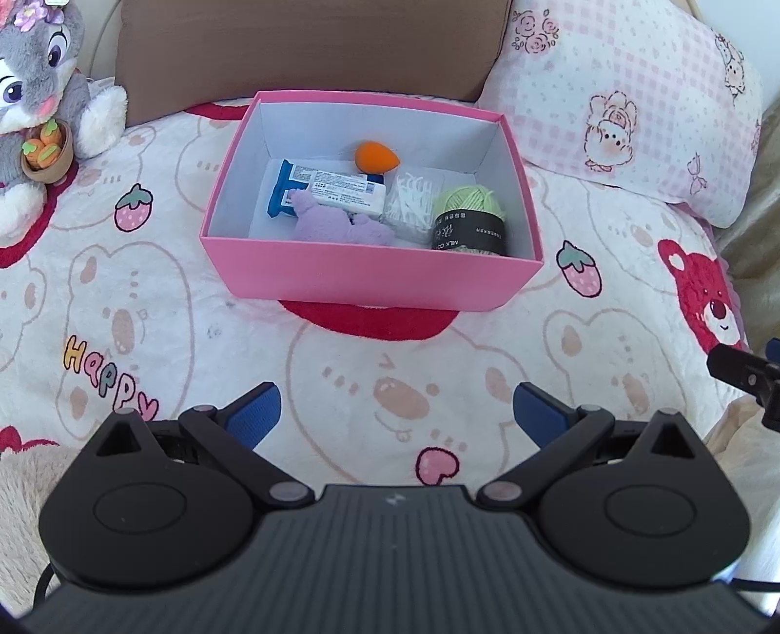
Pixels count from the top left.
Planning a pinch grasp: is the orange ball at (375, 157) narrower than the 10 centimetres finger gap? yes
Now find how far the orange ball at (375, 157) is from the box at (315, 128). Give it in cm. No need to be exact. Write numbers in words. eight centimetres
